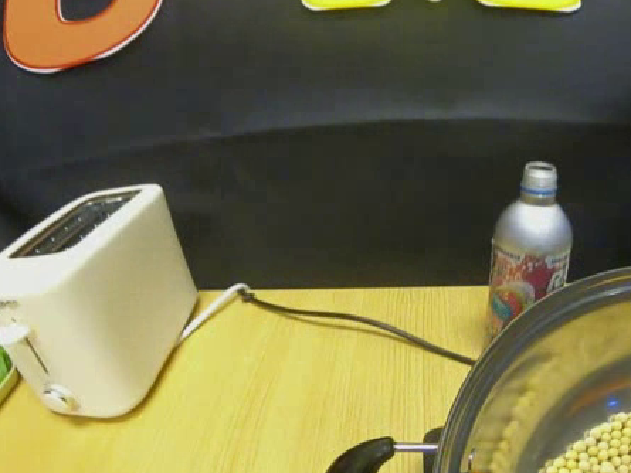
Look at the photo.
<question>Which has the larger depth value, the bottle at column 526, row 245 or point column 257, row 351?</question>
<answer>point column 257, row 351</answer>
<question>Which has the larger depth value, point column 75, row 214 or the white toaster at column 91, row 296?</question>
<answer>point column 75, row 214</answer>
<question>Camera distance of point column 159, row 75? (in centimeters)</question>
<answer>Roughly 51.3 centimeters.</answer>
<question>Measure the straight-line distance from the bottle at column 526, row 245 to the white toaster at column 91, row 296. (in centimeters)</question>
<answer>Roughly 31.5 centimeters in a straight line.</answer>
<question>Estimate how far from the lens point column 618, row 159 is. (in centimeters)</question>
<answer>Depth: 47.5 centimeters.</answer>
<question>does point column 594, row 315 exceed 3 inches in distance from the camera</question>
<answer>Yes.</answer>
